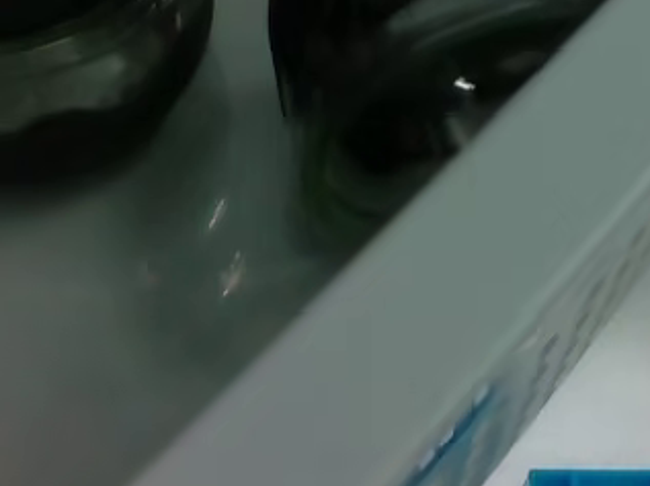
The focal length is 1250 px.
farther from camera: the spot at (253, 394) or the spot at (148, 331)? The spot at (148, 331).
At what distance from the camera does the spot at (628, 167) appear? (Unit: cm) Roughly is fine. Approx. 8 centimeters.
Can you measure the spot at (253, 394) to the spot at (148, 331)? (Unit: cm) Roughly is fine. Approx. 17 centimeters.
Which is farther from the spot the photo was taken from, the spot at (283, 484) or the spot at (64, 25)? The spot at (64, 25).
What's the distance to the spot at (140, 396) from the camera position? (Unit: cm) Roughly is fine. Approx. 23 centimeters.
